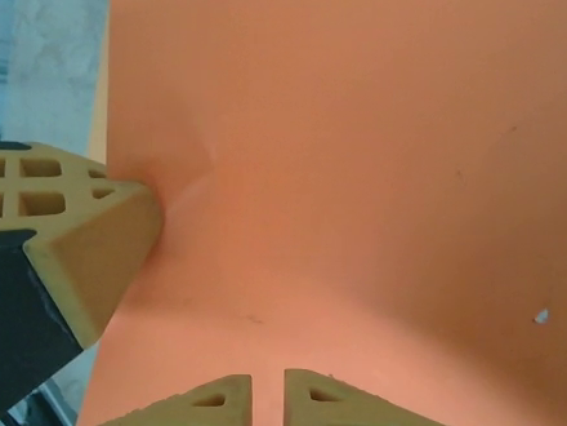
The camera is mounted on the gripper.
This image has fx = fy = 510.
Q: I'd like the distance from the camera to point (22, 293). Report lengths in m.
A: It's about 0.107 m away.
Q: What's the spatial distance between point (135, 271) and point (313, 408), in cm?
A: Looks like 7.3 cm.
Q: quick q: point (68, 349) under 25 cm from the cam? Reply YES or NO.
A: YES
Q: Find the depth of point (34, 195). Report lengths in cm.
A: 12.0 cm.
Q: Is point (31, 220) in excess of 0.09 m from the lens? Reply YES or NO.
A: YES
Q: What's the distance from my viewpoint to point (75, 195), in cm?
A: Roughly 12.3 cm from the viewpoint.
